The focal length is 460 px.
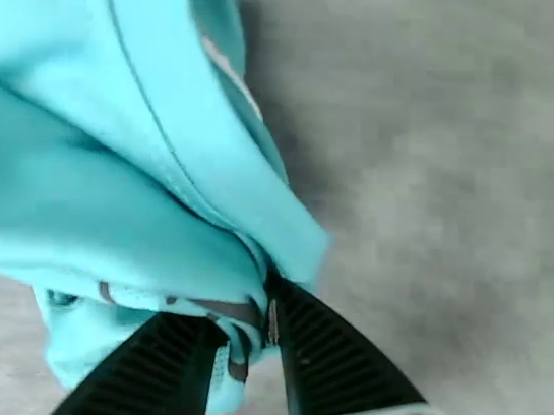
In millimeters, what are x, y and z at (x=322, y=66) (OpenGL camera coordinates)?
(15, 47, -156)

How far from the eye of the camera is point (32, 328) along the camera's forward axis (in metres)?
0.224

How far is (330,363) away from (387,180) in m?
0.103

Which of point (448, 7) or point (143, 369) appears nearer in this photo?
point (143, 369)

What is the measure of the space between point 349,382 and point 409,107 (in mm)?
108

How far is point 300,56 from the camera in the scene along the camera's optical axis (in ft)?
0.503

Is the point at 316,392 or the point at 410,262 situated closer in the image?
the point at 316,392

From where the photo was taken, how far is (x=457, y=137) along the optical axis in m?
0.171

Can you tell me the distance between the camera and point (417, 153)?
0.174 m

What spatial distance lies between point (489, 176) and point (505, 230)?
0.029 meters

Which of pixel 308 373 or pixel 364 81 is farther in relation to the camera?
pixel 364 81

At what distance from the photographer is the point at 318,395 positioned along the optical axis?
8.5 cm

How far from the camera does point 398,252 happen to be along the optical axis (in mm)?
202

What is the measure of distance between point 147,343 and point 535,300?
18.9 centimetres

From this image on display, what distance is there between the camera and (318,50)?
152 mm

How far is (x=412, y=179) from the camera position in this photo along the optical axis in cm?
18.1

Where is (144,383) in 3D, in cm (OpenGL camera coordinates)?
(-2.5, -3.4, -8.8)
